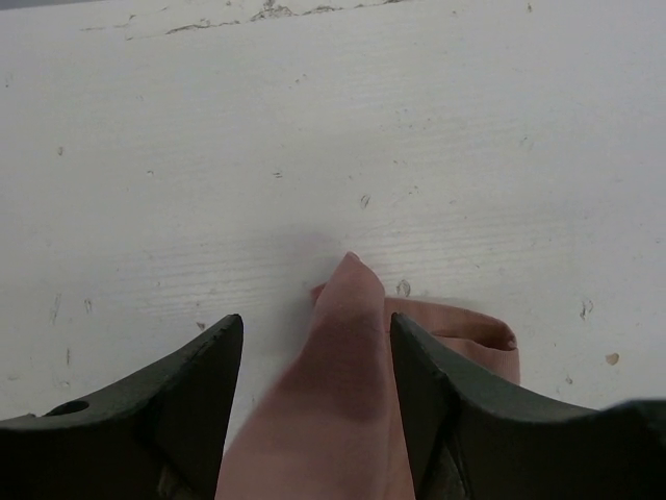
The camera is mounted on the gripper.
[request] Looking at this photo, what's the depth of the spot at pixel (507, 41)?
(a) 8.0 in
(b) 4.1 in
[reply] (a)
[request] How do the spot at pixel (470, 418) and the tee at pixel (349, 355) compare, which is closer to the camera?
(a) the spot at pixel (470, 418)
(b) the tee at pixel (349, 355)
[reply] (a)
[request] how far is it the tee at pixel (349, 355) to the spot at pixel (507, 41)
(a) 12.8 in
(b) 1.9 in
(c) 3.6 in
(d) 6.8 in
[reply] (d)
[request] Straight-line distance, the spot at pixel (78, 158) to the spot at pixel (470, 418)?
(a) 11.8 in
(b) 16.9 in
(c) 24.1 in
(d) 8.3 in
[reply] (d)
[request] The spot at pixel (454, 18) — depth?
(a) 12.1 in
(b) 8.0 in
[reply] (b)
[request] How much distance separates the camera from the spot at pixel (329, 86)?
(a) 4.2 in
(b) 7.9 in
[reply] (b)
